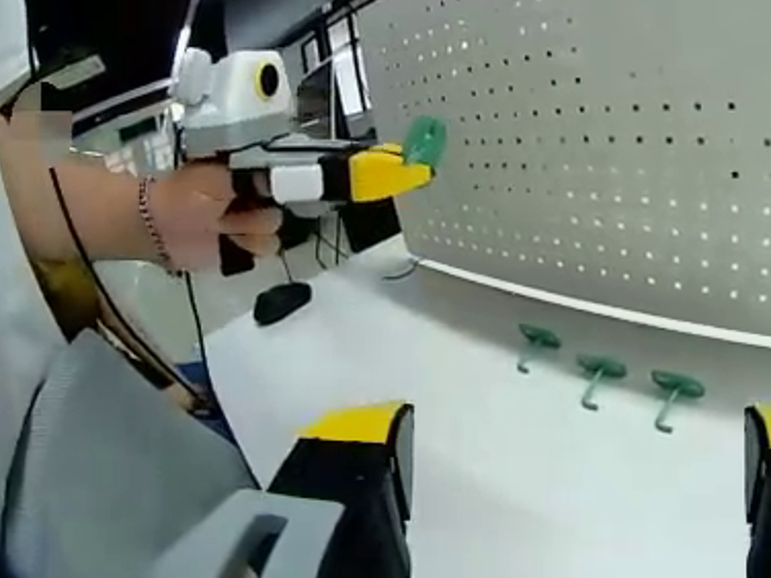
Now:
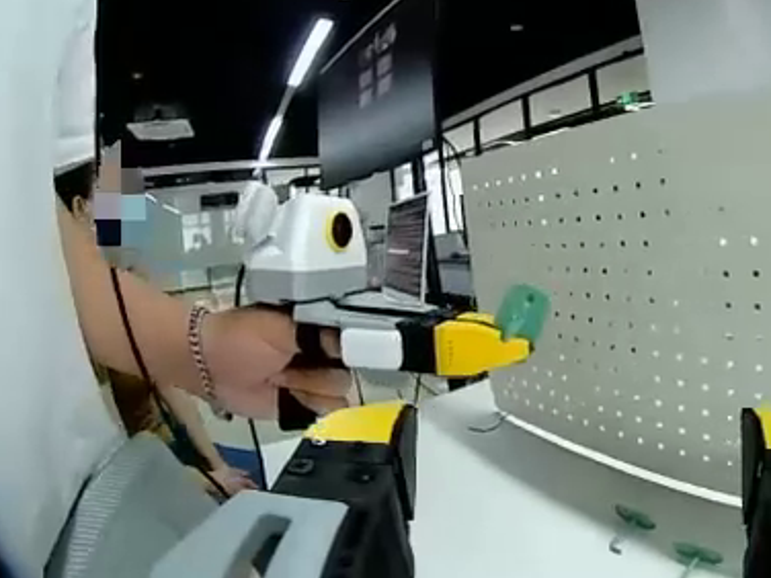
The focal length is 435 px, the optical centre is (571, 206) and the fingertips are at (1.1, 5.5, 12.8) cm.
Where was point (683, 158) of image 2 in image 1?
out of view
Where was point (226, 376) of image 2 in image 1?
[173, 233]
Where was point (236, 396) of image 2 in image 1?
[183, 250]
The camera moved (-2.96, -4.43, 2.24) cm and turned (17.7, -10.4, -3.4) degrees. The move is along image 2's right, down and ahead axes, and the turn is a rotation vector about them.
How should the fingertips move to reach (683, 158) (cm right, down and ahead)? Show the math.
Match in image 1: out of view, so can't triangulate
Estimated depth ≈ 34.4 cm
Right of the camera ≈ 9.2 cm
Down from the camera ≈ -3.9 cm
From the fingertips = (right, down, depth) - fingertips = (9.2, -3.9, 34.4) - (1.1, 5.5, 12.8) = (8.1, -9.4, 21.6) cm
If I closed now, would that point be between the fingertips? no
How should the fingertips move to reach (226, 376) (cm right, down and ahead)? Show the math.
Match in image 1: (173, 233)
Lens distortion: too large to triangulate
Estimated depth ≈ 18.6 cm
Right of the camera ≈ -20.9 cm
Down from the camera ≈ 10.3 cm
From the fingertips = (right, down, depth) - fingertips = (-20.9, 10.3, 18.6) - (1.1, 5.5, 12.8) = (-22.0, 4.8, 5.8) cm
If I closed now, would that point be between the fingertips? no
